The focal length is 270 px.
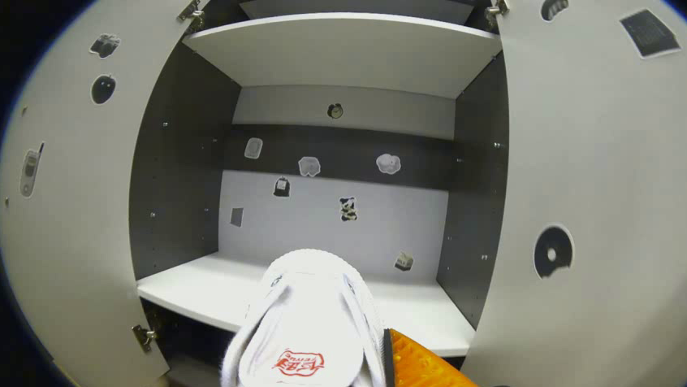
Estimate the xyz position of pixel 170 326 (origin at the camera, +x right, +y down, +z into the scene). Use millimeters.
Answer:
(-354, 281, 361)

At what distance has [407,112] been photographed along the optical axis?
508 millimetres

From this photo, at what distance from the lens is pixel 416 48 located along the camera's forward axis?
0.333 meters

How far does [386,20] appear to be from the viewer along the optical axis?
273 mm

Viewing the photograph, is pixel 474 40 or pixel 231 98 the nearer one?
pixel 474 40

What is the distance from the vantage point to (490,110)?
1.016 ft

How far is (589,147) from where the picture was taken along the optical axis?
0.357 ft

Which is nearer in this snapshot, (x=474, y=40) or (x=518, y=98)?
(x=518, y=98)

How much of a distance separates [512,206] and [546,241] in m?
0.063

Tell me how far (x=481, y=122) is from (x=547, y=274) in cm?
29.1

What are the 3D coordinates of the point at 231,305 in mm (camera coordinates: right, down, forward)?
(-166, 175, 315)

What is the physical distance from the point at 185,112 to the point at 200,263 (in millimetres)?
336

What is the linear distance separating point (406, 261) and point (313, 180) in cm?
27.1

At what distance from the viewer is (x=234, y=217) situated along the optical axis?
1.825 ft

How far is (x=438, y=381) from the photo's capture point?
0.073m

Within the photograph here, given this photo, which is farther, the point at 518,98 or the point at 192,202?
the point at 192,202

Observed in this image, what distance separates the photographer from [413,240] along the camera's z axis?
0.506 meters
